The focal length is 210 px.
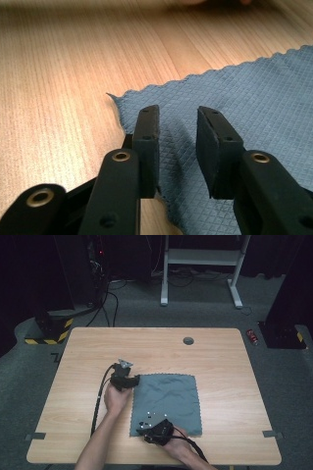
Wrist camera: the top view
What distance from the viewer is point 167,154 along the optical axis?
0.361 feet

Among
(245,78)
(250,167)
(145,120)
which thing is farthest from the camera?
(245,78)

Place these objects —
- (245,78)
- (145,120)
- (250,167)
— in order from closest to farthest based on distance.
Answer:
(250,167)
(145,120)
(245,78)

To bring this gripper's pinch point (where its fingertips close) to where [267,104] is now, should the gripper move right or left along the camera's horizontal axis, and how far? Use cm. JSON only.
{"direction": "right", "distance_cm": 5.7}

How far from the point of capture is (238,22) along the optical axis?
0.166 meters

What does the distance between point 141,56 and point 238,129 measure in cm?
7.7

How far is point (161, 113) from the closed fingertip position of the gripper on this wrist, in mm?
15

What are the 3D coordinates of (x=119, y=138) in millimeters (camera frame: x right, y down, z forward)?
(-19, 11, 113)

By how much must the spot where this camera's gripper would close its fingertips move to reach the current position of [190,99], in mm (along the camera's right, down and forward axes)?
(9, -17, 16)

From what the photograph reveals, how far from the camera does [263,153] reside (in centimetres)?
6.8

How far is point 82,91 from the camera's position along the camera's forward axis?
0.415ft

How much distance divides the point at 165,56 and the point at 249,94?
0.197ft

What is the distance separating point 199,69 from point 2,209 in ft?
0.423

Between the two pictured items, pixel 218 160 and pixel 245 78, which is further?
pixel 245 78

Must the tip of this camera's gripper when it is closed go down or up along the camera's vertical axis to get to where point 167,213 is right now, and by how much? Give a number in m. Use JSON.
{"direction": "down", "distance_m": 0.037}

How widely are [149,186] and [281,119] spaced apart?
0.309 ft

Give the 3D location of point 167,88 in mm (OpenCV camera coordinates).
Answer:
(7, -18, 129)

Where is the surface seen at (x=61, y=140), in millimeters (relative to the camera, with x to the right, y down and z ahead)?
(-49, 12, 111)

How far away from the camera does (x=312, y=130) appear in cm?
12.1

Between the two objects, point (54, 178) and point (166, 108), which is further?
point (166, 108)

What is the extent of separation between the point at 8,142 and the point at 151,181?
0.082 m

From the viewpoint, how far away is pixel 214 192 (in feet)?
0.246

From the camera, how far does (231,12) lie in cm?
17.1

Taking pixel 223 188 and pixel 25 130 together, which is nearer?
pixel 223 188

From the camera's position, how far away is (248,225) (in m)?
0.063

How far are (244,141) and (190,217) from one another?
50 millimetres

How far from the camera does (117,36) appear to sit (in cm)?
15.0
